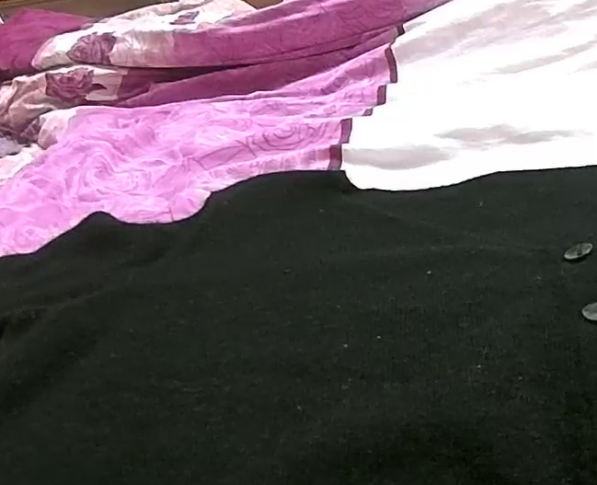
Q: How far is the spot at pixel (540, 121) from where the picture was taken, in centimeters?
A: Approximately 47.8 cm.
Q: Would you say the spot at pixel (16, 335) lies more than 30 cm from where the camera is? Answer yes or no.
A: No
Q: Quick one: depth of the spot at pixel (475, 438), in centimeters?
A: The camera is 16.6 cm from the spot at pixel (475, 438).
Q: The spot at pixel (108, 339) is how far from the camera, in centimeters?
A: 25.4 cm from the camera.
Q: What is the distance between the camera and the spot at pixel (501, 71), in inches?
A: 25.8 in, roughly.
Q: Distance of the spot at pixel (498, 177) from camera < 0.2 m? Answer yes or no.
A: No
